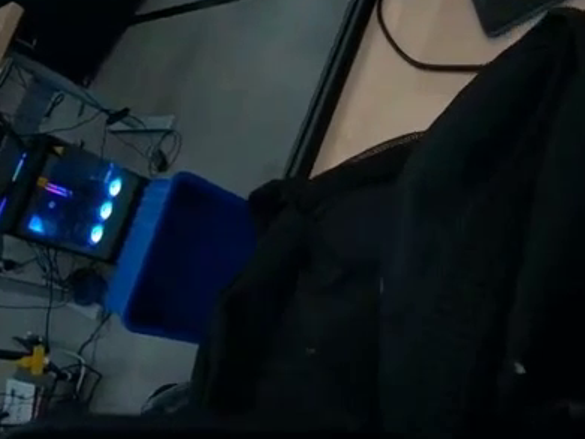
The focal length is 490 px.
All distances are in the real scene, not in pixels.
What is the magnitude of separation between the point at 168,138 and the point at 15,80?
28.81 inches

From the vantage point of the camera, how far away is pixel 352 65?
534 mm

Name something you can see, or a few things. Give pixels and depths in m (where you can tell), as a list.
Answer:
- blue bin [177,253]: 1.429 m
- dark cloth [542,253]

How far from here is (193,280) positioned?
1.470m

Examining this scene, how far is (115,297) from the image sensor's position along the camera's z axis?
1.407 meters

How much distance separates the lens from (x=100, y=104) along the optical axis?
8.957 feet

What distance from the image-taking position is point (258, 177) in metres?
2.062

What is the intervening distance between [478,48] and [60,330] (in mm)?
2718

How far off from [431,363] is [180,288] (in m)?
1.425

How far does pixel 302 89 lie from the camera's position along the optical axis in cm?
208.1

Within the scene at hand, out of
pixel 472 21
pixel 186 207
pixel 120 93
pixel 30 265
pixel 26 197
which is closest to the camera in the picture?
pixel 472 21

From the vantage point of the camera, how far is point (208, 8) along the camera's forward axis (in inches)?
115.25

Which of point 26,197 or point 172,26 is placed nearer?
point 26,197

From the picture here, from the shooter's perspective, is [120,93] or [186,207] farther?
[120,93]

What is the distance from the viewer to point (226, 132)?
2.339 m

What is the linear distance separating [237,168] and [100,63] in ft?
6.824

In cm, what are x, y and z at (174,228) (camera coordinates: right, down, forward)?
(-33.3, 2.7, 142.1)

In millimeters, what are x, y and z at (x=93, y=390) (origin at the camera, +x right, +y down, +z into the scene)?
(-939, 812, 2367)
